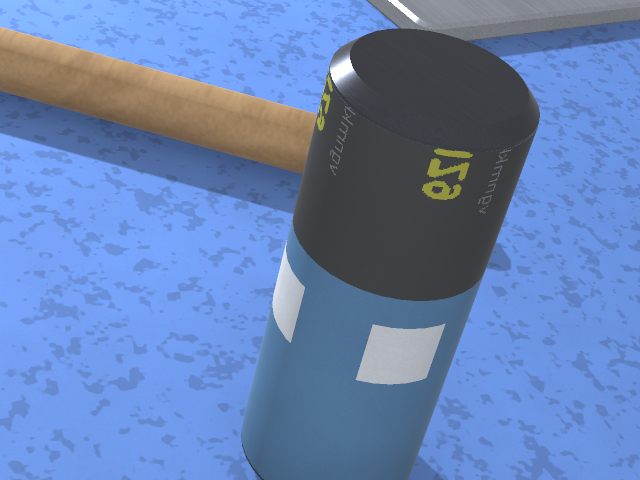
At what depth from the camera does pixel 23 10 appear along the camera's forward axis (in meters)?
0.56

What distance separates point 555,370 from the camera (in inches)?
17.16

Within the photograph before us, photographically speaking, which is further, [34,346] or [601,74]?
[601,74]

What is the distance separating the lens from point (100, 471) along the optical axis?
1.167 feet

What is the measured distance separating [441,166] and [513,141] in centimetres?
1.9

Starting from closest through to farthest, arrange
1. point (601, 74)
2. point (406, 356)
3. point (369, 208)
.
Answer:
1. point (369, 208)
2. point (406, 356)
3. point (601, 74)

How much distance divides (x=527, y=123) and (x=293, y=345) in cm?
8.7

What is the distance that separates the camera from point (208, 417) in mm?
382

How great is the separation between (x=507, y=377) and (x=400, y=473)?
83 mm

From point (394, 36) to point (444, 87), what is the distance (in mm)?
25

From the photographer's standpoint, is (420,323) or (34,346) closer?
(420,323)

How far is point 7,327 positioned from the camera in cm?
39.5

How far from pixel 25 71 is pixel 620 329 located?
249mm

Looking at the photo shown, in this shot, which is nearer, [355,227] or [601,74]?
[355,227]

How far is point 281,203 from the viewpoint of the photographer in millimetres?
483

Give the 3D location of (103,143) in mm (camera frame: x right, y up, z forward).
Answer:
(-85, 38, 490)

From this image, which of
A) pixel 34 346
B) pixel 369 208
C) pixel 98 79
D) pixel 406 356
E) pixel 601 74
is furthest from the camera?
pixel 601 74

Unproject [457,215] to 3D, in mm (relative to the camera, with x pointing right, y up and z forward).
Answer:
(33, 6, 297)

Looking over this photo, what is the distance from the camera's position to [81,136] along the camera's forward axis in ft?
1.61

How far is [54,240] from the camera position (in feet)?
1.43

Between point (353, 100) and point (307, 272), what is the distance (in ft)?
0.17

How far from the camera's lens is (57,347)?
0.39 meters

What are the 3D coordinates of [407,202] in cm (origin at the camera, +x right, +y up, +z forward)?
(2.1, 0.9, 29.3)
